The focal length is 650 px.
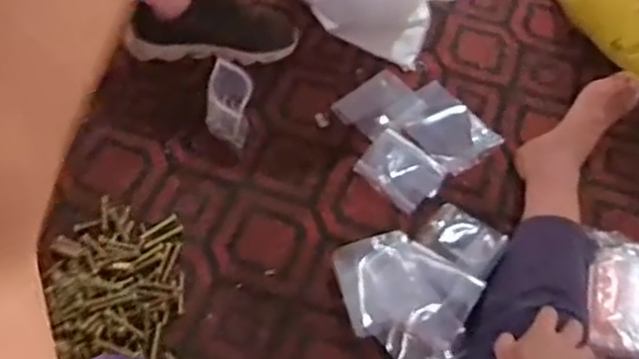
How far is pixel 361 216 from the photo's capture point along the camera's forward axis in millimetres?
865

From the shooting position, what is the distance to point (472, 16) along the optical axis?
1.068 metres

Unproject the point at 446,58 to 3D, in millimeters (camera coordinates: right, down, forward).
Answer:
(201, -191, 1008)

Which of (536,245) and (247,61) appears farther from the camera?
(247,61)

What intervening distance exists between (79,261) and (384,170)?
404 millimetres

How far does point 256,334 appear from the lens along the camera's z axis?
77.3 cm

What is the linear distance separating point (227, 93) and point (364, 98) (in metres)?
0.201

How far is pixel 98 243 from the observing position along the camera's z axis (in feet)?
2.636

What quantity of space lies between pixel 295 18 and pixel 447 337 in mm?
552

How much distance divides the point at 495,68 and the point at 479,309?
1.322 ft

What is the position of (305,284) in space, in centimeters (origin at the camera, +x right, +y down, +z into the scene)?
(-1.8, 12.8, 80.4)

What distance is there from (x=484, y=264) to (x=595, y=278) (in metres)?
0.137

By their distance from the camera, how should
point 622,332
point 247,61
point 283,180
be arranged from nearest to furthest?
point 622,332 → point 283,180 → point 247,61

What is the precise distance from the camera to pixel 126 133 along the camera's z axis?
0.908 m

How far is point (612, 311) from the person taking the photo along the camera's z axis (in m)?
0.780

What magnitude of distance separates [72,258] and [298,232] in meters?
0.276

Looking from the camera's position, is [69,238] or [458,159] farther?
[458,159]

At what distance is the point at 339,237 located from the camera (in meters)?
0.852

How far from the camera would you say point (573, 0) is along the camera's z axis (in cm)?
105.3

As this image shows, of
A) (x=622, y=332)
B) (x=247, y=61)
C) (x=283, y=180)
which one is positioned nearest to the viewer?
(x=622, y=332)

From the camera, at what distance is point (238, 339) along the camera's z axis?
2.523ft

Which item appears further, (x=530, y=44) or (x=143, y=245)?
(x=530, y=44)

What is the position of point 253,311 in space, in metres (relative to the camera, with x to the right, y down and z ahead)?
(-0.079, 0.157, 0.788)
